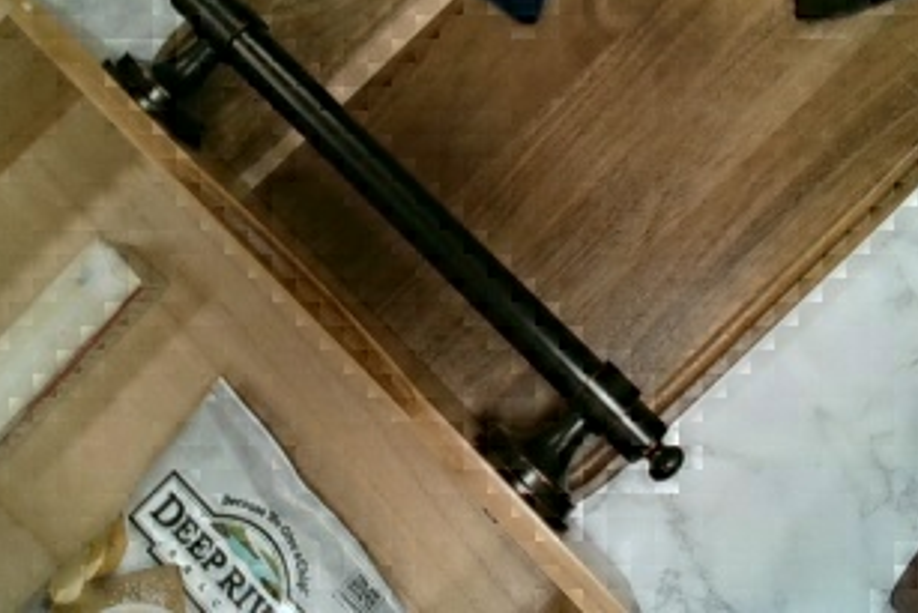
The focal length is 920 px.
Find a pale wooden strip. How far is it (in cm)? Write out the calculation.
Location: (28, 351)
Edge pixels: (5, 332), (53, 378)
Span in the image = √((53 − 5)² + (378 − 332)²) = 66 px
True span ≈ 2.8 cm
Distance from the camera = focal length × true span ÷ span in the image = 920 × 2.8 ÷ 66 = 39.0 cm
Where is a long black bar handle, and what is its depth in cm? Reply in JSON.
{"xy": [426, 216], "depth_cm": 37.8}
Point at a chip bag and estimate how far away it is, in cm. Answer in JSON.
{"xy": [252, 548], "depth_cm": 39.4}
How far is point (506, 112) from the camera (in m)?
0.455
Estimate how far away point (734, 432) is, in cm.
44.2
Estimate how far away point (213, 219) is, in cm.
35.7
